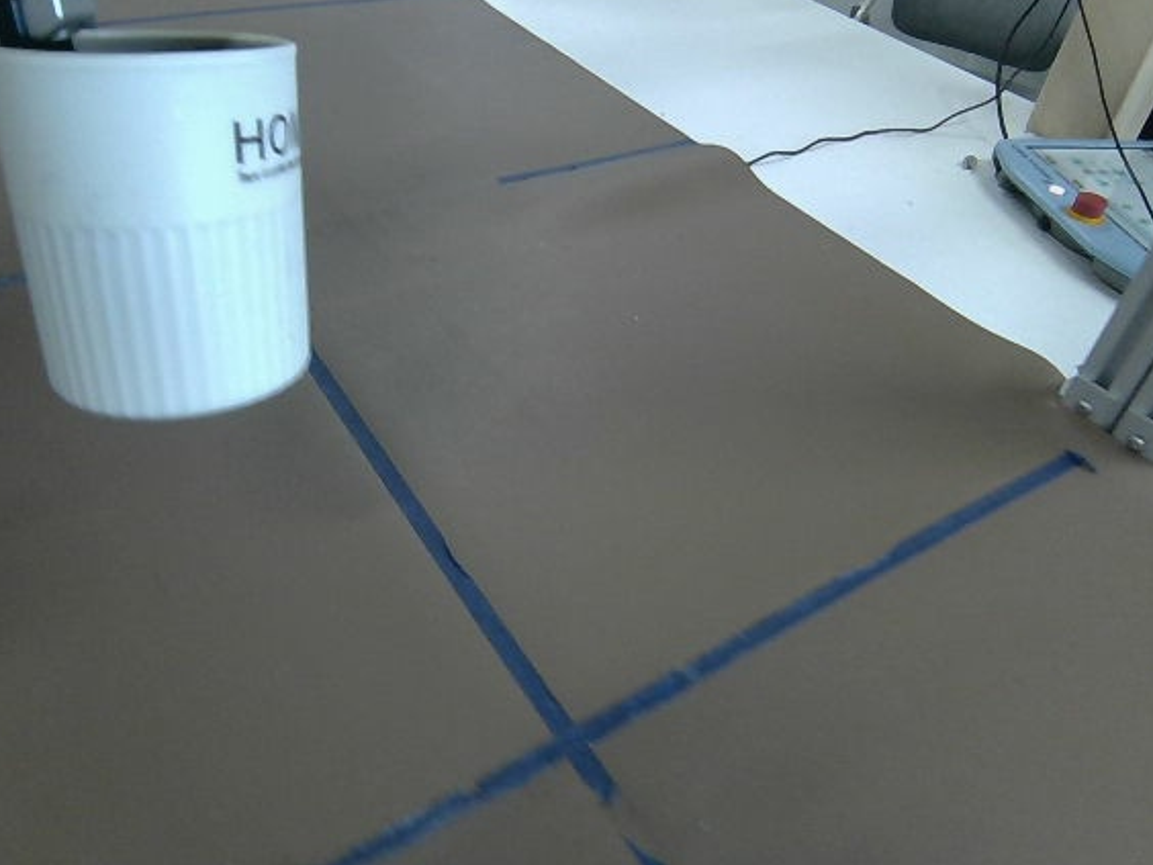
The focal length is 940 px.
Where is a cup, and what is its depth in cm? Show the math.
Position in the image: (135, 285)
Endpoints: (18, 229), (303, 215)
Apparent span = √((303 - 18)² + (229 - 215)²) = 285 px
True span ≈ 9.2 cm
Depth = focal length × true span / apparent span = 940 × 9.2 / 285 = 30.3 cm
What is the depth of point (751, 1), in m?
1.46
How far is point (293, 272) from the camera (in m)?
0.34
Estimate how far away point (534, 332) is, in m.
0.57
